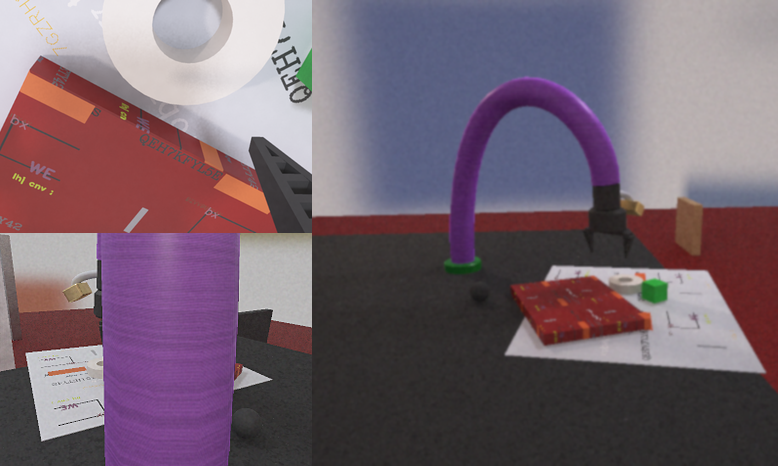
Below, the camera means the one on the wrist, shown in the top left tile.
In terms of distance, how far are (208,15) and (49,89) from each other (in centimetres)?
7.8

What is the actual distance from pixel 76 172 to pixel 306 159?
127 millimetres

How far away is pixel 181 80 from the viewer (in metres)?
0.146

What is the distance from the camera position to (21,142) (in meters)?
0.156

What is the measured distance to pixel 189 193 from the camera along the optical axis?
6.93 inches

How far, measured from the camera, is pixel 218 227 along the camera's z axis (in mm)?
189

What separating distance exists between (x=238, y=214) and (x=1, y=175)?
126 mm

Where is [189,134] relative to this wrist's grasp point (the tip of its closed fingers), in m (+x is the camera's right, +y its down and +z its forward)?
(0.032, 0.003, 0.086)

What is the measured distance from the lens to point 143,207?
18.0 cm

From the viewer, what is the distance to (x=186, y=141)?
173mm

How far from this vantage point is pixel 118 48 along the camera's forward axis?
13.7 centimetres

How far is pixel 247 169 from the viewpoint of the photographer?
0.188 metres

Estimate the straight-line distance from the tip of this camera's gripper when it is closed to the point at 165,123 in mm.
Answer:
81

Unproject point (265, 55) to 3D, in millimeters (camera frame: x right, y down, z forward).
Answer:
(45, -26, 142)

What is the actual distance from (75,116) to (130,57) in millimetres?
37

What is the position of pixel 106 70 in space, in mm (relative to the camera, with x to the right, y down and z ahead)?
(-24, -23, 162)

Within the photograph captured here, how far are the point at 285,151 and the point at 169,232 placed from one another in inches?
3.11

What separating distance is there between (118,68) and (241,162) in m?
0.093

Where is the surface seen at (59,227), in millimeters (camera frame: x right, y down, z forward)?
(-54, 62, 185)

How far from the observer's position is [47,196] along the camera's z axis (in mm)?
173
